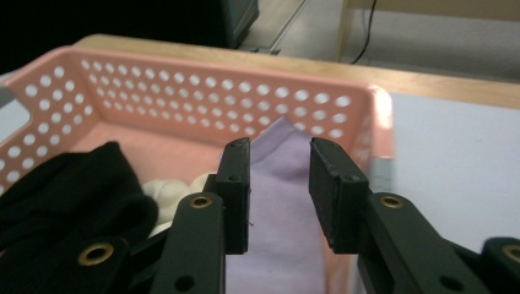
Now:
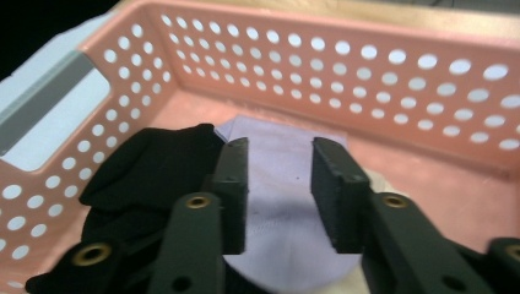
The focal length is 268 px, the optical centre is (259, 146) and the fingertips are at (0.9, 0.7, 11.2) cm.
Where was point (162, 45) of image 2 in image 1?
[83, 84]
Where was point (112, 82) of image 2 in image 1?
[32, 112]
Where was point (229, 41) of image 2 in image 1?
[153, 82]
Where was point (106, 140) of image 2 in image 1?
[22, 161]
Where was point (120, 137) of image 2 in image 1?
[37, 160]
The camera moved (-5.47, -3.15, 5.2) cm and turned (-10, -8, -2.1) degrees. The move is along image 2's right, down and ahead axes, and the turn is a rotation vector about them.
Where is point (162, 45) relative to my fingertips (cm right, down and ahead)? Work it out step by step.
Same point in image 1: (83, 84)
Lens distortion: small
Without the rotation = (83, 84) rotated by (10, 8, 2.1) degrees = (127, 33)
Parallax in x = 127 − 162 = -35 px
Pixels from centre = 127 − 259 = -132 px
Depth = (focal length × move right − pixels from centre × move ahead) / parallax = (268 × (-5.47) − (-132) × 5.2) / (-35) = (-1465.96 − (-686.4)) / (-35) = -779.56 / (-35) = 22.3 cm
Right of the camera = (x − centre x) × depth / focal length = (162 − 259) × 22.3 / 268 = -8.1 cm
Down from the camera = (y − centre y) × depth / focal length = (45 − 146) × 22.3 / 268 = -8.4 cm
Offset = (right, down, depth) − fingertips = (-8.1, -8.4, 22.3) − (0.9, 0.7, 11.2) = (-9.0, -9.1, 11.1) cm
Between the fingers? no
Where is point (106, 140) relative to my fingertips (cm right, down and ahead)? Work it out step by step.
Same point in image 1: (22, 161)
Lens distortion: small
Without the rotation = (22, 161) rotated by (10, 8, 2.1) degrees = (81, 108)
Parallax in y = 108 − 140 = -32 px
Pixels from centre = 108 − 146 = -38 px
Depth = (focal length × move down − pixels from centre × move ahead) / parallax = (268 × (-3.15) − (-38) × 5.2) / (-32) = (-844.2 − (-197.6)) / (-32) = -646.6 / (-32) = 20.2 cm
Right of the camera ≈ -11.7 cm
Down from the camera ≈ -0.5 cm
Offset = (right, down, depth) − fingertips = (-11.7, -0.5, 20.2) − (0.9, 0.7, 11.2) = (-12.6, -1.2, 9.0) cm
Between the fingers? no
